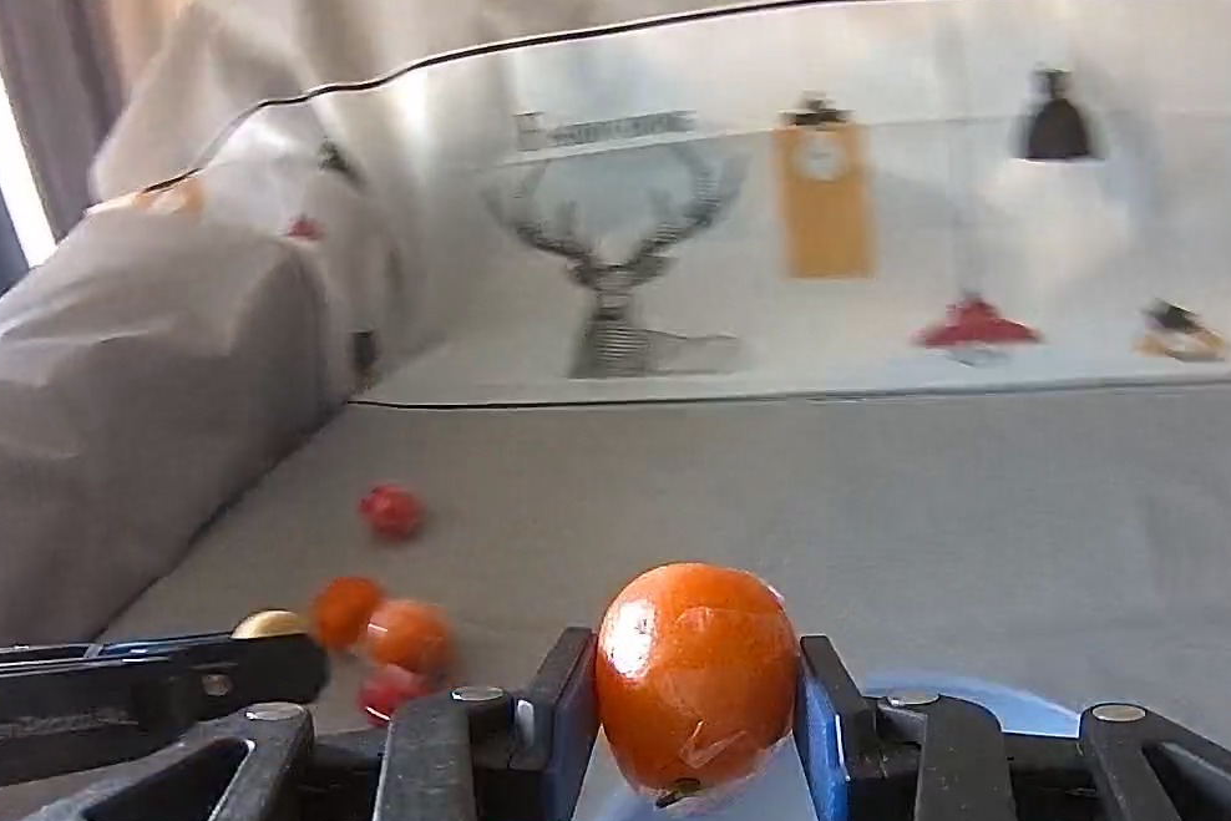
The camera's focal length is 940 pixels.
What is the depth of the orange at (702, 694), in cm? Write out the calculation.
Physical size ≈ 3.3 cm
Endpoints: (663, 565), (729, 780)
Apparent size = √((729 − 663)² + (780 − 565)²) = 225 px
Depth = focal length × physical size ÷ apparent size = 940 × 3.3 ÷ 225 = 13.8 cm
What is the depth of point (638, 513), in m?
0.490
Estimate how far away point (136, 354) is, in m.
0.446
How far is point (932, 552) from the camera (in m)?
0.425
